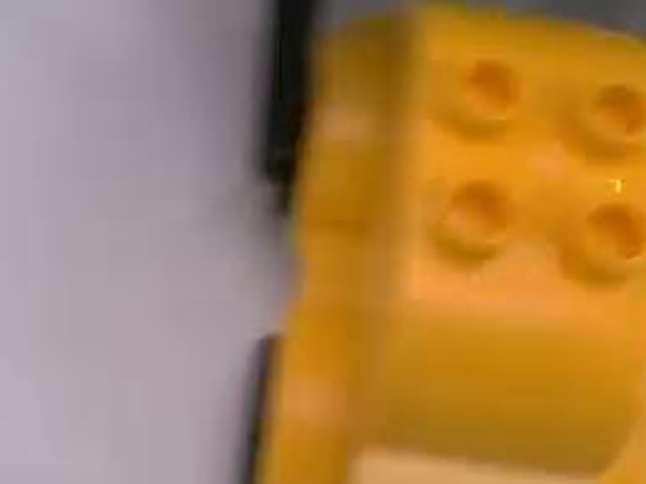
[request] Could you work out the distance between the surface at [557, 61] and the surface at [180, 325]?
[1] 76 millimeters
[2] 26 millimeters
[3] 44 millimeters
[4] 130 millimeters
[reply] 1
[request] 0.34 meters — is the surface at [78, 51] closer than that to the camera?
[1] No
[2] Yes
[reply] 2
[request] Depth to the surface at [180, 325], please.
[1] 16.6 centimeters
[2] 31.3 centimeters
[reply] 1
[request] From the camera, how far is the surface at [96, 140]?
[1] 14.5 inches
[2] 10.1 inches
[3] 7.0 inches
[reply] 3
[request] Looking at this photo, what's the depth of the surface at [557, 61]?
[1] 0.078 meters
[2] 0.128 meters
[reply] 2
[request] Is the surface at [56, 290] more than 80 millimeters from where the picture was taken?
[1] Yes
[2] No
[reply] 1
